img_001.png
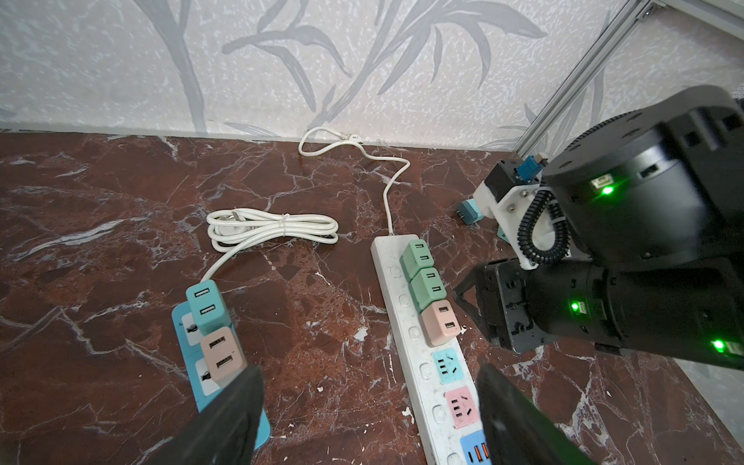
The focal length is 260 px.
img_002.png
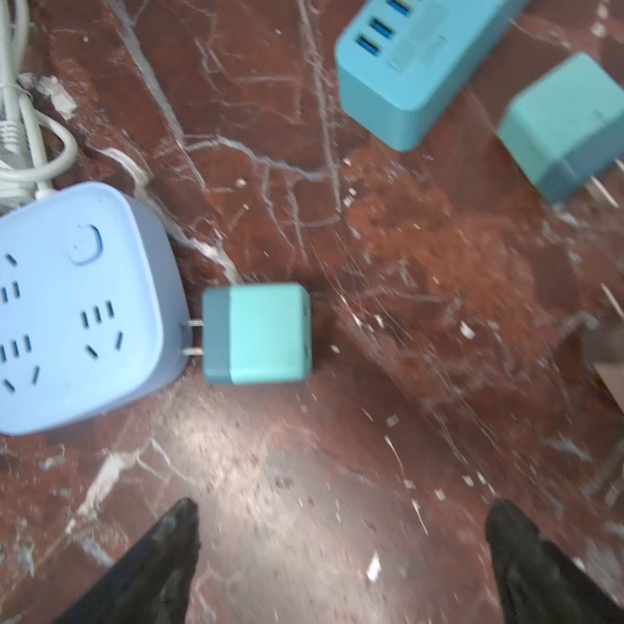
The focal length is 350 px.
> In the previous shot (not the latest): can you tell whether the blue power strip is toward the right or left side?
left
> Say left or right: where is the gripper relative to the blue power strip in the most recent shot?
left
